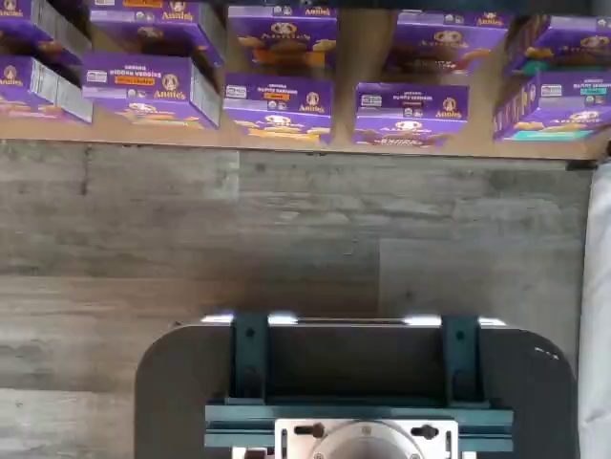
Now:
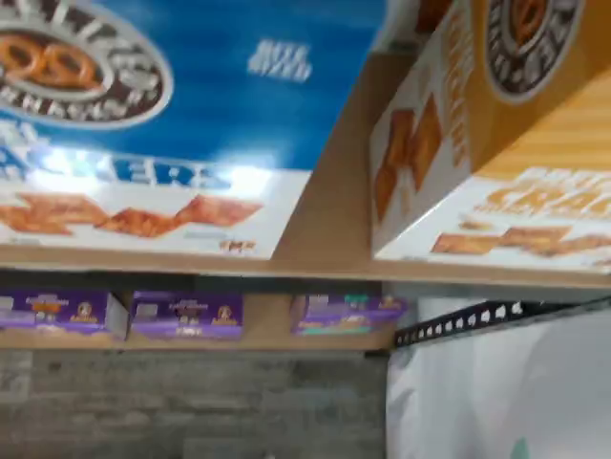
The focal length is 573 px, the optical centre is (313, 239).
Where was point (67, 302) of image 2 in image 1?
[296, 92]
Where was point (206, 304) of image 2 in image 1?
[430, 96]
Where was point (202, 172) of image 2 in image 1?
out of view
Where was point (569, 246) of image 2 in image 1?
out of view
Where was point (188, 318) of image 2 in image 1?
[412, 111]
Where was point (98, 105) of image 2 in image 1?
out of view
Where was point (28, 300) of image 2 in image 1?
[260, 89]
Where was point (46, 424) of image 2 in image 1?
[256, 219]
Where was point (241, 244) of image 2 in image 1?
out of view
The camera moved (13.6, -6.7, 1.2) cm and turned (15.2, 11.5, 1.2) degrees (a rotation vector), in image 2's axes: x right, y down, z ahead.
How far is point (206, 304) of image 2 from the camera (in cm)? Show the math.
Same point in image 1: (430, 96)
Lens distortion: small
Without the rotation = (430, 96) rotated by (-15.2, -11.5, -1.2) degrees = (310, 251)
Parallax in x = 310 - 206 = 104 px
Pixels from centre = 310 - 313 = -3 px
Depth = (focal length · move right - pixels from centre · move ahead) / parallax = (573 · 13.6 - (-3) · 1.2) / 104 = (7792.8 - (-3.6)) / 104 = 7796.4 / 104 = 75.0 cm
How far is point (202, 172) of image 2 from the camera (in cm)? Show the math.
Same point in image 1: out of view, so can't triangulate
Estimated depth ≈ 18.8 cm
